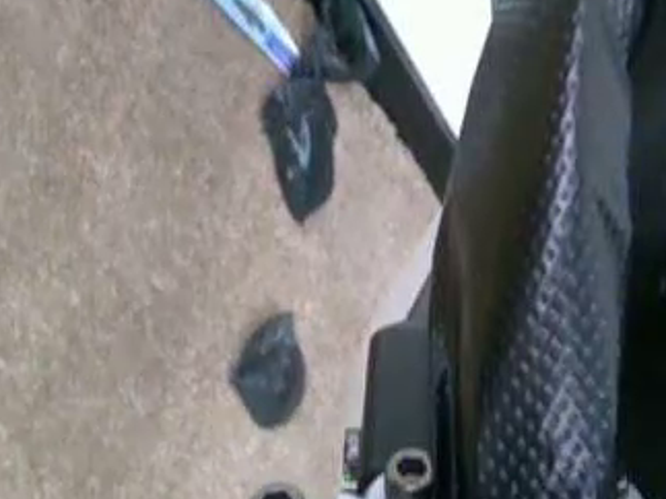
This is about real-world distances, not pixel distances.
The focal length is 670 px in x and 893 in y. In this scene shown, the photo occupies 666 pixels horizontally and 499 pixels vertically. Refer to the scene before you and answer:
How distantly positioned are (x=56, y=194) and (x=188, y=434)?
13.8 cm

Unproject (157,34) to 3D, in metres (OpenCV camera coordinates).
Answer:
(-0.106, -0.099, 0.434)

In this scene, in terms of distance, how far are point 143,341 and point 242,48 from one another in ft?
0.552

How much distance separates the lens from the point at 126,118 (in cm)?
41.7

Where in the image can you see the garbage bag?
(576, 227)

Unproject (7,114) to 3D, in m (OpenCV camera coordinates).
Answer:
(-0.166, -0.051, 0.367)

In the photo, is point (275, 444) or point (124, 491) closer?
point (124, 491)

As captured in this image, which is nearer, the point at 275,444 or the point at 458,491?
the point at 458,491

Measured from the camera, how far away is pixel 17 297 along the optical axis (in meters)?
0.367

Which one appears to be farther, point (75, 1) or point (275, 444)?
point (275, 444)

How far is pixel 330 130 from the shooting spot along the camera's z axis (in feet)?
1.796

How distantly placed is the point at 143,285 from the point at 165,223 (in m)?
0.033

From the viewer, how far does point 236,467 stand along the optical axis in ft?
1.541

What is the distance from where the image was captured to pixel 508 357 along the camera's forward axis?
82 mm

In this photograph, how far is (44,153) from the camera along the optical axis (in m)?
0.380

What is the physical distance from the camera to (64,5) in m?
0.391

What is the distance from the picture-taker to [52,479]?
0.377m

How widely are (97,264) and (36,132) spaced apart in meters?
0.062
